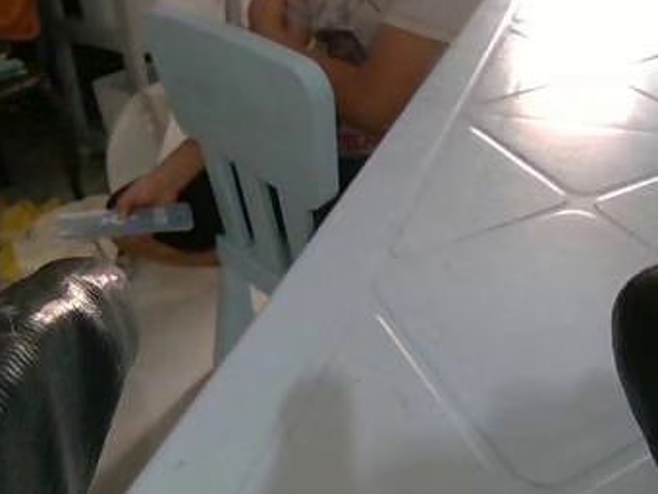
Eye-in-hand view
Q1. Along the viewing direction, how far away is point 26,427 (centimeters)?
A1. Close to 7.0 cm.

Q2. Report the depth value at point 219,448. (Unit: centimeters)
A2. About 21.1 cm from the camera.

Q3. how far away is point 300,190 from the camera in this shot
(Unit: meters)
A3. Close to 0.905 m.

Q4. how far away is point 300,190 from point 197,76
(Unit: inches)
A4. 8.1 in

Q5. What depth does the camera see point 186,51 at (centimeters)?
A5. It's roughly 96.4 cm from the lens.

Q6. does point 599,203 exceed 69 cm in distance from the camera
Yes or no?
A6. No

